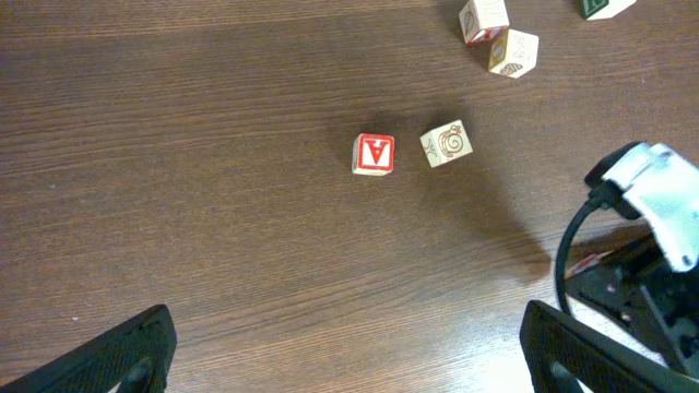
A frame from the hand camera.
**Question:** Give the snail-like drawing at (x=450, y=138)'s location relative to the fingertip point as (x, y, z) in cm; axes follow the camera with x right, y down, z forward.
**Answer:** (8.7, -8.5, 20.9)

